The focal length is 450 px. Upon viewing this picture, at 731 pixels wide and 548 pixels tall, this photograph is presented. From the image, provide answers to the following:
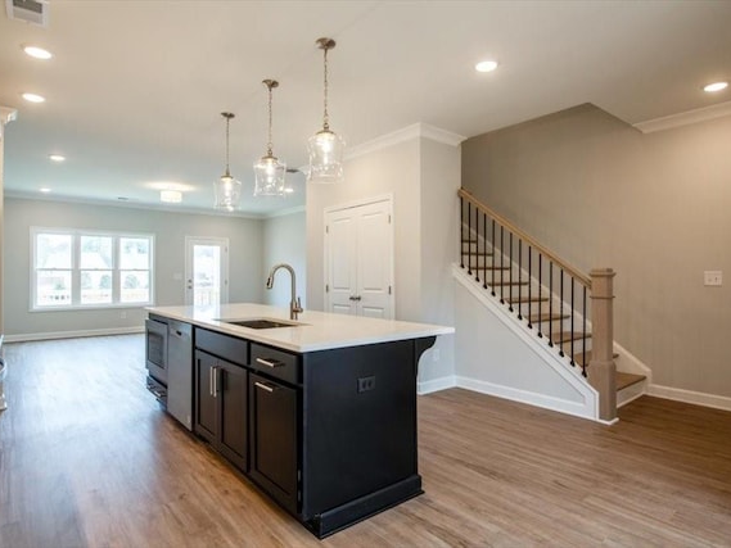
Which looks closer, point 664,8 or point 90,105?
point 664,8

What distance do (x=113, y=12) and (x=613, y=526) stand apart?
145 inches

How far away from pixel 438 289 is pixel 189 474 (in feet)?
9.22

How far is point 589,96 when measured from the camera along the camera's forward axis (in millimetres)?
3656

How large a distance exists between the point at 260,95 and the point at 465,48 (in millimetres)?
1690

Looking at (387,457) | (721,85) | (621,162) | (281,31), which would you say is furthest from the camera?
(621,162)

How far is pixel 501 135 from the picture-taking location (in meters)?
5.69

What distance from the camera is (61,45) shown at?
2.82 metres

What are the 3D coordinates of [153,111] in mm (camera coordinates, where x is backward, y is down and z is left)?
(-3977, -1467, 1909)

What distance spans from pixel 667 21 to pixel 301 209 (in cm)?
745

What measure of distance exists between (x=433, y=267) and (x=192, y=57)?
2.76 metres

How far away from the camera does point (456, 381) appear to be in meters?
4.69

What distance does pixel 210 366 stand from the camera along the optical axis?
2.81m

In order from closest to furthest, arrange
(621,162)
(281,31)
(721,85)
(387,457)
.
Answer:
(387,457) → (281,31) → (721,85) → (621,162)

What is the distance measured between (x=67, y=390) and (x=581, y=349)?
5185 mm

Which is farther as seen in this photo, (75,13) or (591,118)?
(591,118)

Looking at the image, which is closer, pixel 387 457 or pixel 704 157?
pixel 387 457

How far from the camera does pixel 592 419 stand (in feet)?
11.8

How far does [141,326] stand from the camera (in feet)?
29.1

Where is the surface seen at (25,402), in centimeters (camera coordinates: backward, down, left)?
(-401, 118, 311)

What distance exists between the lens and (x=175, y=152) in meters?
5.32

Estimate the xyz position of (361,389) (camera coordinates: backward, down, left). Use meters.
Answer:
(-2.18, 0.56, 0.02)

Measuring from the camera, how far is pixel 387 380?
228 centimetres
